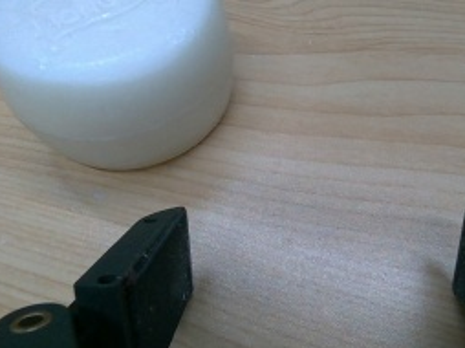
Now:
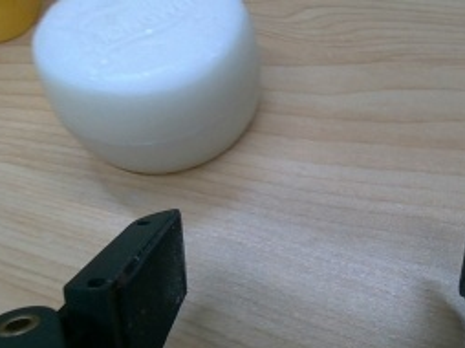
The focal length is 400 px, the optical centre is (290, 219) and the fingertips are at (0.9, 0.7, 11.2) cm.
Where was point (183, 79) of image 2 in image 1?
[142, 67]
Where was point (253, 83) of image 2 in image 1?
[225, 72]
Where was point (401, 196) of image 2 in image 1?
[382, 195]
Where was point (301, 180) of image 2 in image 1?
[276, 177]
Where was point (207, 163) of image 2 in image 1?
[176, 159]
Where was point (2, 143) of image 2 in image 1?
out of view
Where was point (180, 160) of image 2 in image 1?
[146, 155]
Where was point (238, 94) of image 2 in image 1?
[207, 83]
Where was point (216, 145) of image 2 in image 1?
[186, 139]
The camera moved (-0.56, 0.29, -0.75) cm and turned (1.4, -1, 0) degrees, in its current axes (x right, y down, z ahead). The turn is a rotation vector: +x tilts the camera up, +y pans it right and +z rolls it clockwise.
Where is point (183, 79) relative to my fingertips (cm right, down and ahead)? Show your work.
In image 1: (142, 67)
Lens distortion: small
Corrected for the turn = (142, 67) rotated by (-1.4, 1, 0) degrees = (151, 79)
Disparity in x = 151 - 183 = -32 px
Pixels from centre = 151 - 290 = -139 px
Depth = (focal length * move right - pixels from centre * move ahead) / disparity = (400 * (-0.56) - (-139) * (-0.75)) / (-32) = (-224 - 104.25) / (-32) = -328.25 / (-32) = 10.3 cm
Right of the camera = (x - centre x) * depth / focal length = (183 - 290) * 10.3 / 400 = -2.8 cm
Down from the camera = (y - centre y) * depth / focal length = (79 - 219) * 10.3 / 400 = -3.6 cm
From the fingertips = (right, down, depth) - fingertips = (-2.8, -3.6, 10.3) - (0.9, 0.7, 11.2) = (-3.7, -4.3, -0.9) cm
Would closing now pinch that exact spot? no
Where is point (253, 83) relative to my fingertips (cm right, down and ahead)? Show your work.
In image 1: (225, 72)
Lens distortion: small
Corrected for the turn = (225, 72) rotated by (-1.4, 1, 0) degrees = (233, 83)
Disparity in x = 233 - 253 = -20 px
Pixels from centre = 233 - 290 = -57 px
Depth = (focal length * move right - pixels from centre * move ahead) / disparity = (400 * (-0.56) - (-57) * (-0.75)) / (-20) = (-224 - 42.75) / (-20) = -266.75 / (-20) = 13.3 cm
Right of the camera = (x - centre x) * depth / focal length = (253 - 290) * 13.3 / 400 = -1.2 cm
Down from the camera = (y - centre y) * depth / focal length = (83 - 219) * 13.3 / 400 = -4.5 cm
From the fingertips = (right, down, depth) - fingertips = (-1.2, -4.5, 13.3) - (0.9, 0.7, 11.2) = (-2.1, -5.2, 2.1) cm
Would closing now pinch that exact spot? no
